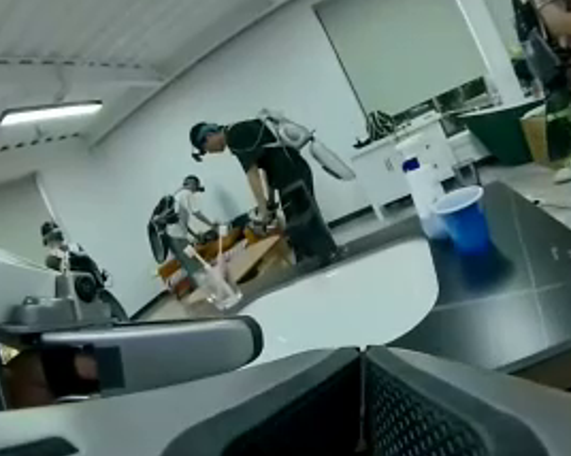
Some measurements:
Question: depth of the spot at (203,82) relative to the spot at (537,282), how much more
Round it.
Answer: approximately 3.7 metres

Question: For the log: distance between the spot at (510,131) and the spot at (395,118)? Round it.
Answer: approximately 1.4 metres

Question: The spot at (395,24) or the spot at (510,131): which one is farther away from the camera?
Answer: the spot at (395,24)

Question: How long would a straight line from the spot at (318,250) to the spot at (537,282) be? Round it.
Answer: approximately 0.5 metres

